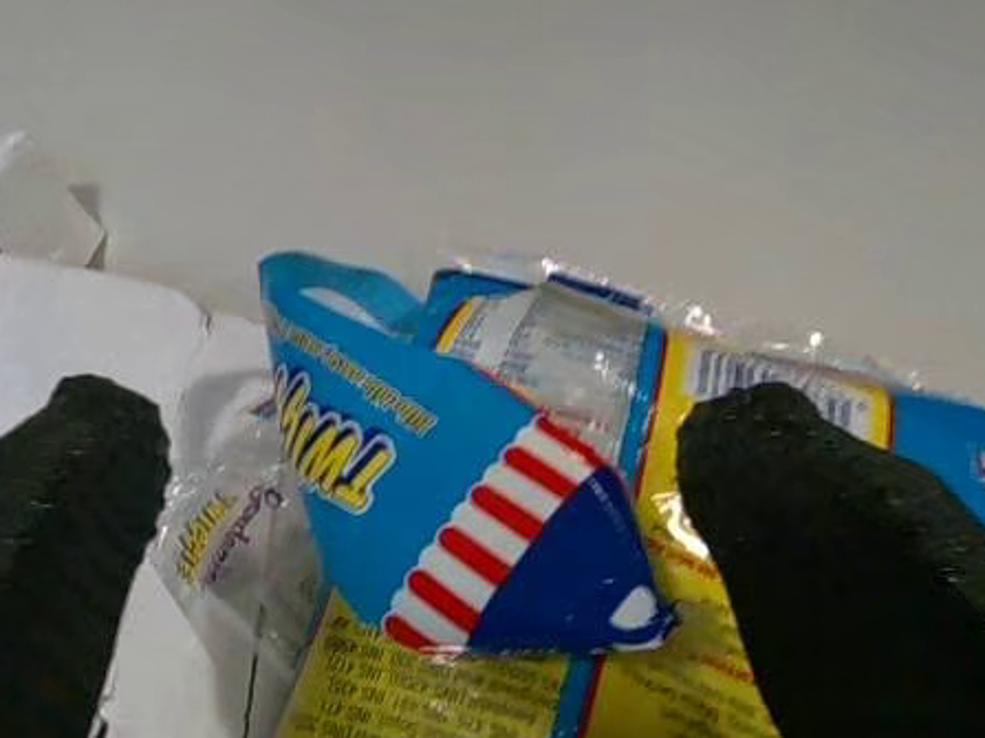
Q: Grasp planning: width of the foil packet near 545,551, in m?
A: 0.037 m wide.
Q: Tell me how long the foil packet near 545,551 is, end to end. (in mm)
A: I make the foil packet near 545,551 about 69 mm.
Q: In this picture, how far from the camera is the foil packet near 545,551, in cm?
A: Roughly 11.6 cm from the viewpoint.
